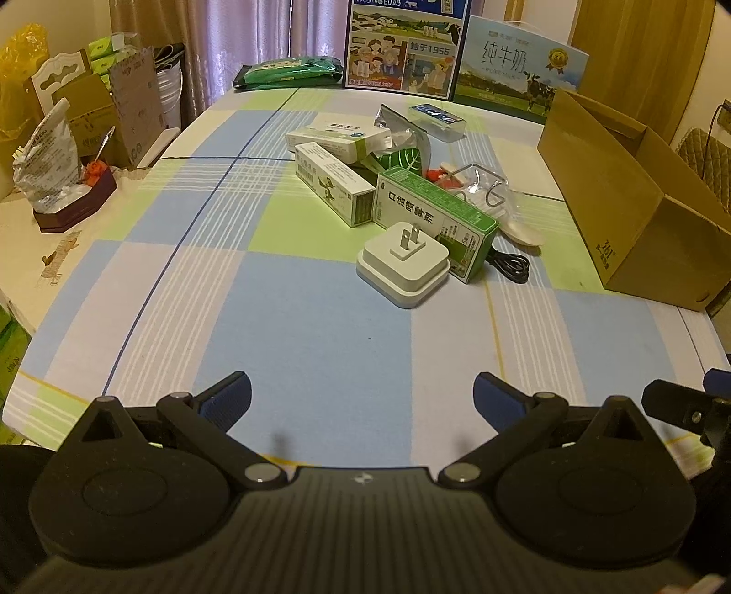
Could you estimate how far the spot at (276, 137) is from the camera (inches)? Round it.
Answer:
17 inches
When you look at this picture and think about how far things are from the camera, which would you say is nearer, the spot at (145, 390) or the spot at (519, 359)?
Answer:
The spot at (145, 390)
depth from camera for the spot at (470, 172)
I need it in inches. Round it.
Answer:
13 inches
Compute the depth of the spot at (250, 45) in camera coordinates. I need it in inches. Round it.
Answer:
48 inches
